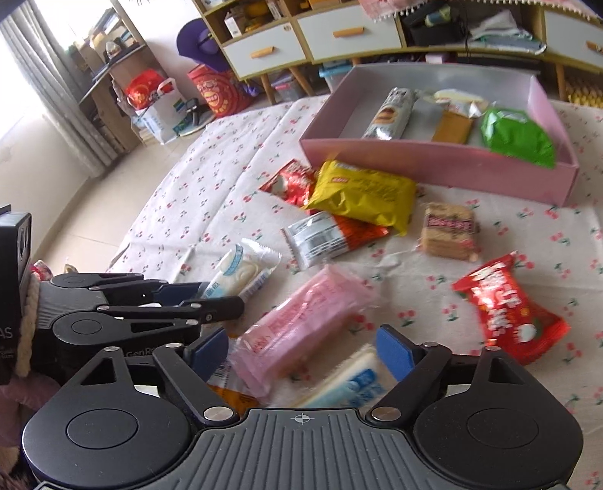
<question>What depth would a depth sensor at the camera report for the spot at x=152, y=101? Answer in a sentence.</question>
<answer>Seen from the camera, the spot at x=152, y=101 lies at a depth of 56.0 inches.</answer>
<question>Would you say the spot at x=291, y=488 lies more than 3 inches from where the camera is?</question>
<answer>No</answer>
<question>Give the depth of the spot at x=353, y=399 relative to the camera. Answer in a sentence.</question>
<answer>The spot at x=353, y=399 lies at roughly 5.4 inches from the camera.</answer>
<question>I want the one farther from the camera, the spot at x=403, y=251 or the spot at x=155, y=41. Answer in a sentence.</question>
<answer>Checking the spot at x=403, y=251 against the spot at x=155, y=41, the farther from the camera turns out to be the spot at x=155, y=41.</answer>
